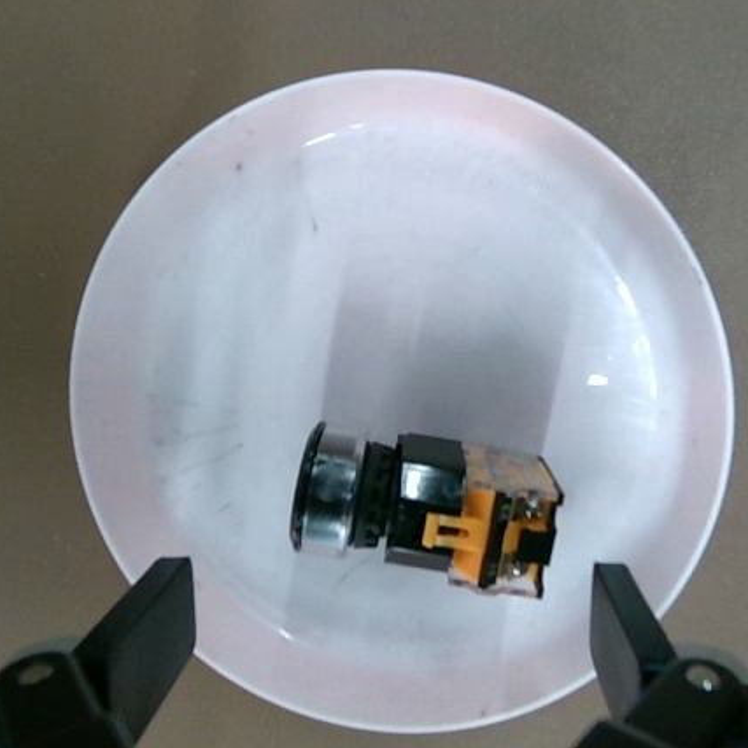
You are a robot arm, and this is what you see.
Give a pixel on the orange switch, and its distance along the optical axis in inches.
Answer:
(431, 514), 6.7 inches
Point to the pale pink plate, then give the depth in inches.
Answer:
(405, 260), 7.8 inches
